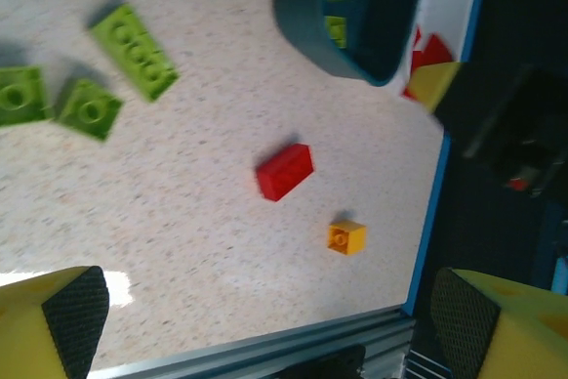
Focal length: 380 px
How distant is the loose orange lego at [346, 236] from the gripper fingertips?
39.9 cm
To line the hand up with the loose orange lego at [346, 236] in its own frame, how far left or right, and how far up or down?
9.6 cm right, 24.0 cm down
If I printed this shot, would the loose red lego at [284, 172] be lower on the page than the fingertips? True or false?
false
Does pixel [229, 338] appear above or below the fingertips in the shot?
below
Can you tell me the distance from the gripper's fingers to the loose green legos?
21.9 cm
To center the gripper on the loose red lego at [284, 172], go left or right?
right
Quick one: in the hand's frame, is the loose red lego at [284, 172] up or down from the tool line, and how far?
11.9 cm down
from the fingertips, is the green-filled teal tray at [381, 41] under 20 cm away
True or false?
false
